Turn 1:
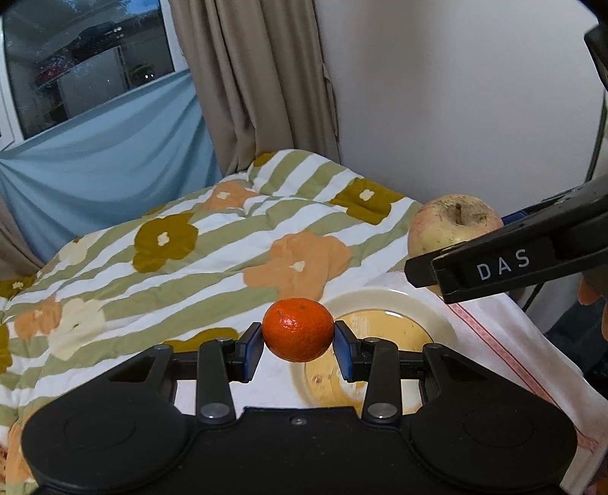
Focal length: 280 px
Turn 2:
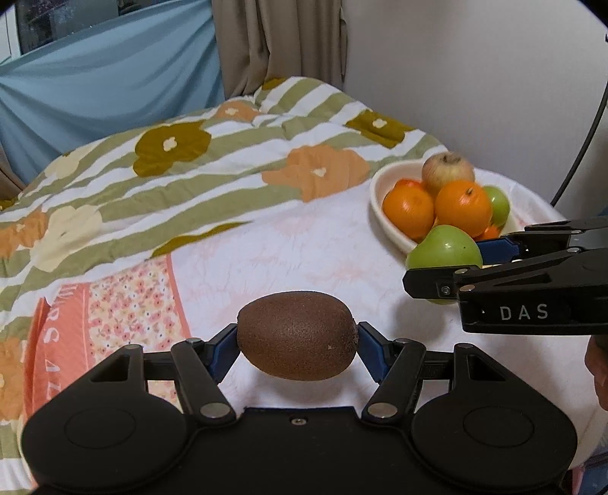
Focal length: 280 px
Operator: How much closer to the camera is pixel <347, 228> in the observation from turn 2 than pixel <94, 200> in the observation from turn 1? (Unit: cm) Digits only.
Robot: 81
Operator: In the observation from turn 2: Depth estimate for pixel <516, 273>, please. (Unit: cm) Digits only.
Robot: 9
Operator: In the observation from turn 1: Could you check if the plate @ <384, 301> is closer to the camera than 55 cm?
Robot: Yes
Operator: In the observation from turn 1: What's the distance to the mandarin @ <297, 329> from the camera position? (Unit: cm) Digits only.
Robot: 13
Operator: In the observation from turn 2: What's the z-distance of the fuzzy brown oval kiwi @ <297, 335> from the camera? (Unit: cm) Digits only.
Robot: 13
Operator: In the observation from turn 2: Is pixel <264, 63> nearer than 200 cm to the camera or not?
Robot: Yes
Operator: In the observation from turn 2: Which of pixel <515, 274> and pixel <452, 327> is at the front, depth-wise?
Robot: pixel <515, 274>
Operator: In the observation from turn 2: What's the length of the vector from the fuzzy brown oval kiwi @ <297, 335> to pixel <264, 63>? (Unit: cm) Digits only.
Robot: 120
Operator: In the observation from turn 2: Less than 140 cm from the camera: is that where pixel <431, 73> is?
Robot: Yes
